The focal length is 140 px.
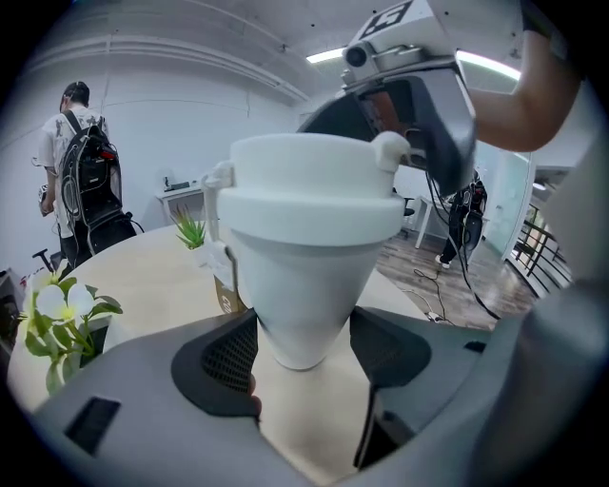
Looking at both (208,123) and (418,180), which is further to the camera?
(418,180)

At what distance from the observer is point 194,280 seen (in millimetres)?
233

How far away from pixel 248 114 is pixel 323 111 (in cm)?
340.7

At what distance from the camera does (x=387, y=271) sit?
4.747 feet

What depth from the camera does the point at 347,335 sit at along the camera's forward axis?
0.544ft

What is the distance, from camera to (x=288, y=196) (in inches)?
1.28

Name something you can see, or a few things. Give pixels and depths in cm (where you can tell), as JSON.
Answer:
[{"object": "bottle", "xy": [305, 277], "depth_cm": 4.5}, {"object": "backpack", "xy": [81, 181]}]

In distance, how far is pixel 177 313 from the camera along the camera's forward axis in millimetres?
165

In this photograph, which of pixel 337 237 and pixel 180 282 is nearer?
pixel 337 237

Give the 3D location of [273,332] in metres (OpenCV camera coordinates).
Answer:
(-0.019, 0.057, 0.079)

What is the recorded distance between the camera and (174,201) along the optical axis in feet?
5.571

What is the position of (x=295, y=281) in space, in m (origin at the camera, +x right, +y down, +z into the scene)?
(-0.003, 0.013, 0.046)

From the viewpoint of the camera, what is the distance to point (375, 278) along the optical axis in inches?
10.43

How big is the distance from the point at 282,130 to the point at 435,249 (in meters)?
4.128

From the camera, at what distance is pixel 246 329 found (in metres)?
0.067

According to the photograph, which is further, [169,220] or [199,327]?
[169,220]

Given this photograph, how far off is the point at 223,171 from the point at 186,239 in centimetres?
28.5

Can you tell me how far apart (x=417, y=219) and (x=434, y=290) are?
72.45 inches
